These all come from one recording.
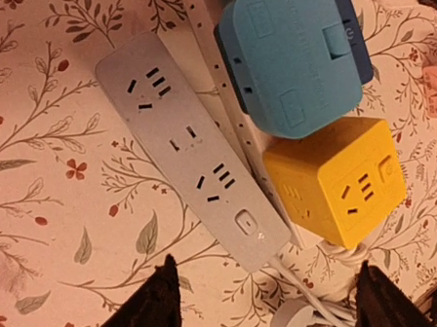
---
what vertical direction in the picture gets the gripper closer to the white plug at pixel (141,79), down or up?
up
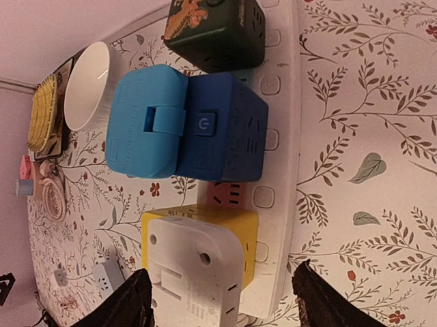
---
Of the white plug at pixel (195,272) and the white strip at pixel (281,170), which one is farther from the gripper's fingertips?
the white strip
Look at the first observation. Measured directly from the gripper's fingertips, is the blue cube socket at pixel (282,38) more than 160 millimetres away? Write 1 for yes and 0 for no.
0
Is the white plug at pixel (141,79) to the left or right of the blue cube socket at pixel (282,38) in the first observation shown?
left
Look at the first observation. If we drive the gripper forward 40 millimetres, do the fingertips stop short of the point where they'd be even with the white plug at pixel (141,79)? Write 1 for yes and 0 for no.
1
